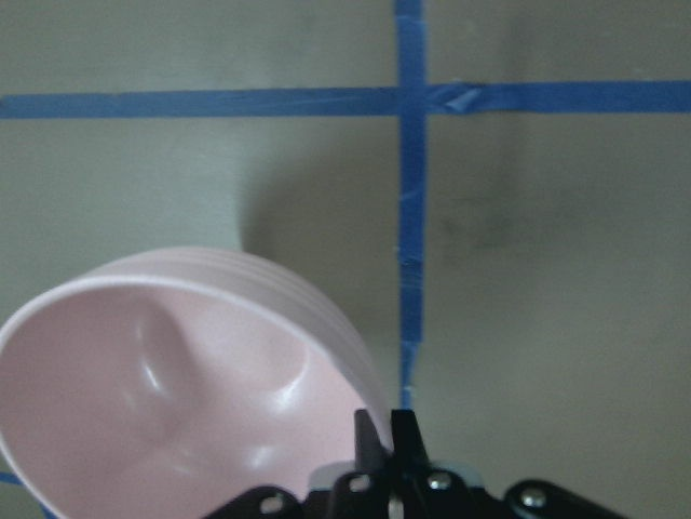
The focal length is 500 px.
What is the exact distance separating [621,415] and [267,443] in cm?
14.9

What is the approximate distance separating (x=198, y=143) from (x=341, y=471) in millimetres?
140

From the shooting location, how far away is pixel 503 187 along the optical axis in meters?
0.185

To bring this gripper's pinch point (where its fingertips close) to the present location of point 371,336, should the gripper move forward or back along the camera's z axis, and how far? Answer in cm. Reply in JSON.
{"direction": "forward", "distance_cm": 6.2}

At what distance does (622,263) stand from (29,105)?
24.8 cm

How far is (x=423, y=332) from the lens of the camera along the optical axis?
0.217 m

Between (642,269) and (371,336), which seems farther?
(371,336)

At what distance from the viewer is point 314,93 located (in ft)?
0.608

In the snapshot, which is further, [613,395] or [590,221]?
[613,395]

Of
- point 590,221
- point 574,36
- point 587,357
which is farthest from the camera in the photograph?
point 587,357

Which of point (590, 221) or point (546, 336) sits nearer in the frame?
point (590, 221)

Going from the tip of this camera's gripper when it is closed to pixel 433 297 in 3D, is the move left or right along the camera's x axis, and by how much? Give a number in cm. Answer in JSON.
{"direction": "right", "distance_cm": 2.4}

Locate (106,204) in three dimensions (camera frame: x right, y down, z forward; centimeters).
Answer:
(-10.7, -2.5, 22.4)

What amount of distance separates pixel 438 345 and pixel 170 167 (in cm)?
13.7

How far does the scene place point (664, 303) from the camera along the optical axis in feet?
0.622

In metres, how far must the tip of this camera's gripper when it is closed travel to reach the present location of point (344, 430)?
0.022

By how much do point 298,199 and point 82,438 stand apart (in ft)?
0.377

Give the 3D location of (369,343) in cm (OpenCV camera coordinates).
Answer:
(1.0, 3.7, 22.4)

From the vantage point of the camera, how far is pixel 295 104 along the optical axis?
188 mm

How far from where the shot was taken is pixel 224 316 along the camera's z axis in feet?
0.610

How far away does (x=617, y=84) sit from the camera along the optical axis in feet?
0.538

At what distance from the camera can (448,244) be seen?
198 mm

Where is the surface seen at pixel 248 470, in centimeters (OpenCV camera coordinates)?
(-3.7, 8.0, 19.1)

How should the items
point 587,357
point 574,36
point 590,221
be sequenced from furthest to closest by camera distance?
1. point 587,357
2. point 590,221
3. point 574,36

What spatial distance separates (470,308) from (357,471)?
0.107 meters

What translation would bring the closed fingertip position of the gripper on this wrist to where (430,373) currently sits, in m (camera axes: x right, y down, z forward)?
(0.025, -0.007, 0.065)

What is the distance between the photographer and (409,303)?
8.37 inches
